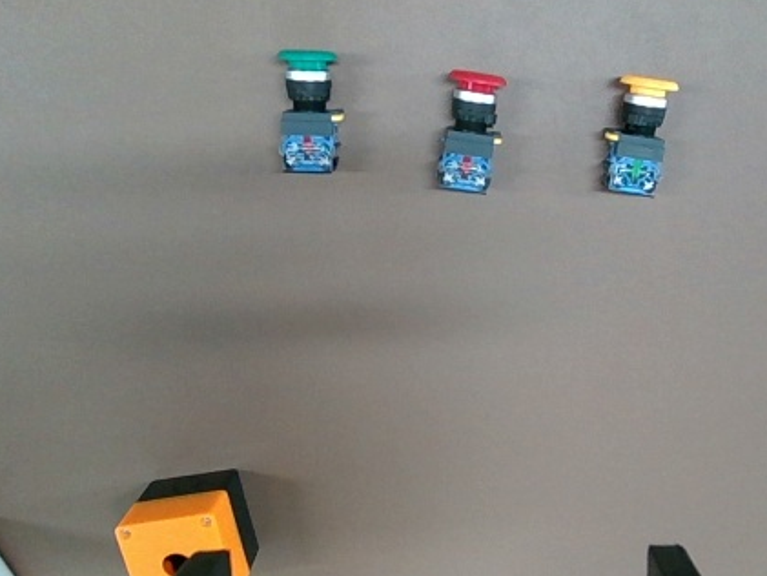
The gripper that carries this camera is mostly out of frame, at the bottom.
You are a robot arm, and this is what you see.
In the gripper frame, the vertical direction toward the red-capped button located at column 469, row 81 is up.
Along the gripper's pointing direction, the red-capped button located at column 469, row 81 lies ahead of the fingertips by 12.1in.
